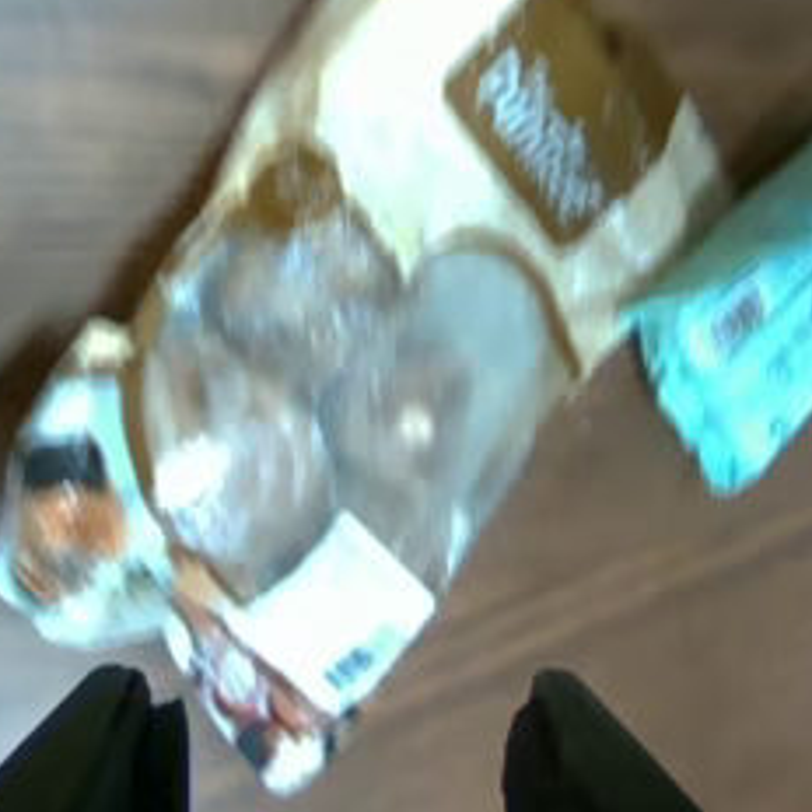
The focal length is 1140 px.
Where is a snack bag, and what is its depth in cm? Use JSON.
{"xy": [278, 435], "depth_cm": 26.3}
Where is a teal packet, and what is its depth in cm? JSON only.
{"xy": [743, 344], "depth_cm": 33.8}
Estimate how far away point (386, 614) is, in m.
0.286
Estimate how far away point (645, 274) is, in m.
0.340
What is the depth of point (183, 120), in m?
0.273
